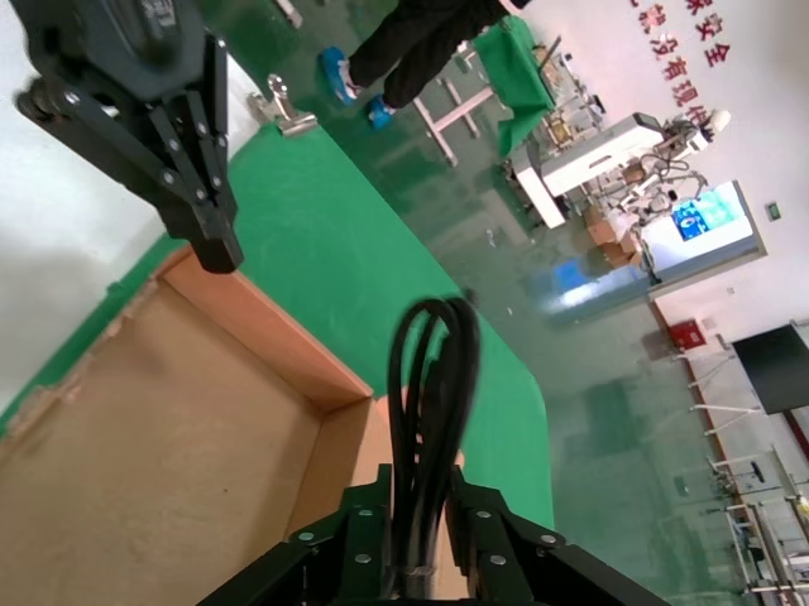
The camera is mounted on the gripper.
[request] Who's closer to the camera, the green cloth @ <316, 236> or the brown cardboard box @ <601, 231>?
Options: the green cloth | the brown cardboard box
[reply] the green cloth
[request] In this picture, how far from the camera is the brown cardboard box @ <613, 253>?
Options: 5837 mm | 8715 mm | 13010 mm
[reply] 5837 mm
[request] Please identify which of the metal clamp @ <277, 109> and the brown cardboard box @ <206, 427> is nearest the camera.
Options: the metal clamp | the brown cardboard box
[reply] the brown cardboard box
